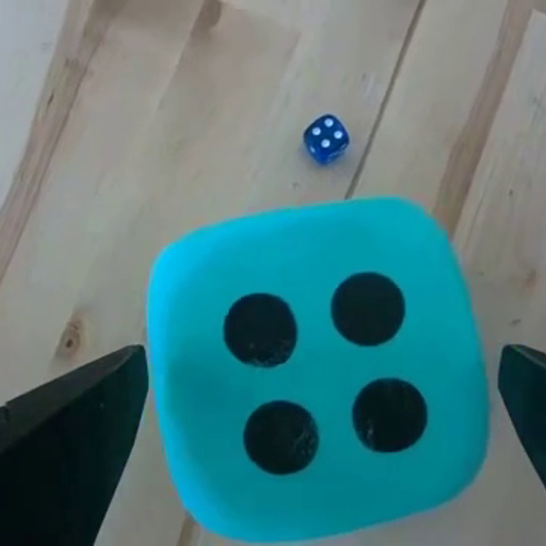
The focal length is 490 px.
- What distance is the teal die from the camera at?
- 11.3 cm.
